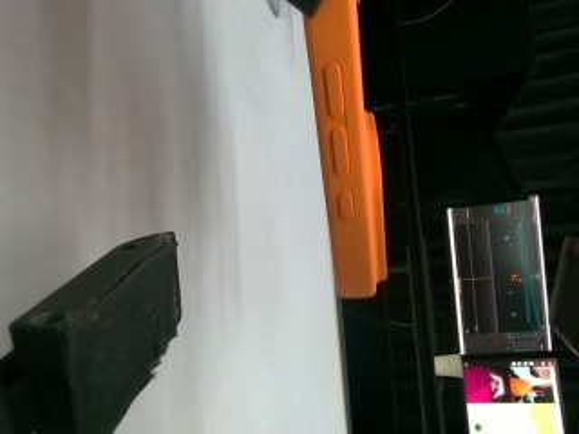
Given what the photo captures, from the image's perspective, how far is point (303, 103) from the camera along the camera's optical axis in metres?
0.394

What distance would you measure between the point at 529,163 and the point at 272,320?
1.964 meters

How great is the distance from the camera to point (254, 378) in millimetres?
229

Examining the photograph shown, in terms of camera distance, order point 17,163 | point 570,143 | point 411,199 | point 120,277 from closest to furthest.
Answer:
point 120,277
point 17,163
point 411,199
point 570,143

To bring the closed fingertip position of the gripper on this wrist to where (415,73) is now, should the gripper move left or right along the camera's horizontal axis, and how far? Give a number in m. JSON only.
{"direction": "right", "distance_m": 0.444}

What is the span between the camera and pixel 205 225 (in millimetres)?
200

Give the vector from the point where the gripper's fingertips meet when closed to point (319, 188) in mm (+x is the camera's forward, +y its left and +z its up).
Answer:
(307, -13, 38)

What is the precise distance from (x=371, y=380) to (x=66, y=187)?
1.995 metres

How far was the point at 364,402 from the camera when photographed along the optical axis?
6.222 feet

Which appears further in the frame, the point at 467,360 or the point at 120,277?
the point at 467,360

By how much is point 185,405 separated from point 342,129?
5.53 inches

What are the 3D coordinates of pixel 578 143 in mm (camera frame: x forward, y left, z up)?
(1747, -1377, 350)

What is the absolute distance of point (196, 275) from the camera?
18.8cm

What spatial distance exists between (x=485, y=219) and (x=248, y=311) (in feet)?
4.663

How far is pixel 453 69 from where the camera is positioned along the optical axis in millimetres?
1366

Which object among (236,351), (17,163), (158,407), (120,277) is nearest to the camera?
(120,277)

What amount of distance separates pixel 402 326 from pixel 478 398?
0.455 metres

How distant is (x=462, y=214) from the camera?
1449mm

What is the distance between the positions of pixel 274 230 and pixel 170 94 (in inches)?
4.98

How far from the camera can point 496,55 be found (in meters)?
1.321

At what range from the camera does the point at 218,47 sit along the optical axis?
23.6 centimetres

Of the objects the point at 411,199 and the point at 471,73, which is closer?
the point at 411,199

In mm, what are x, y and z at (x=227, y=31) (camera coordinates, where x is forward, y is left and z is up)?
(249, 38, 116)

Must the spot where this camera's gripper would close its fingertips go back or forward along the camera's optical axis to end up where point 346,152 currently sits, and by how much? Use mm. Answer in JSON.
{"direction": "back", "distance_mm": 22}

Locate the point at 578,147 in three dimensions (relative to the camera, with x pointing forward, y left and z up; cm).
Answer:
(174.7, -137.6, 33.3)

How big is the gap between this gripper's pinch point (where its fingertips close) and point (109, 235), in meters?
0.087

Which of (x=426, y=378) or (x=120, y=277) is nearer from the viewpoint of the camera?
(x=120, y=277)
